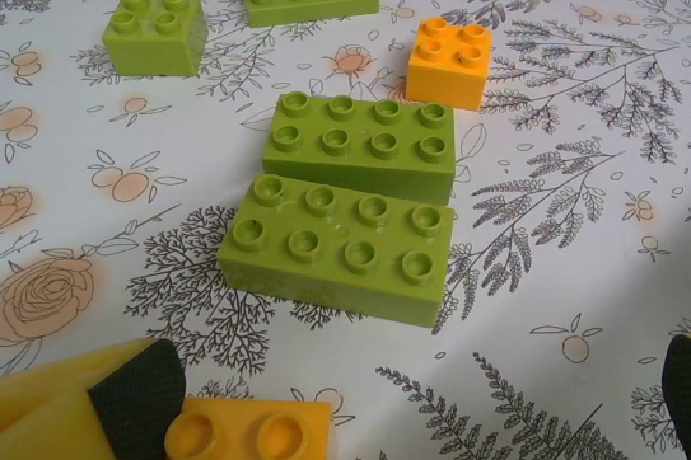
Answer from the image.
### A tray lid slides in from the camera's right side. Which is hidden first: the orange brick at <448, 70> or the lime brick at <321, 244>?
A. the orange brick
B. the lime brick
A

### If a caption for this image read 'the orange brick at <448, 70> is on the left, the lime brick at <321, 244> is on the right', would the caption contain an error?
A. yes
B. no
A

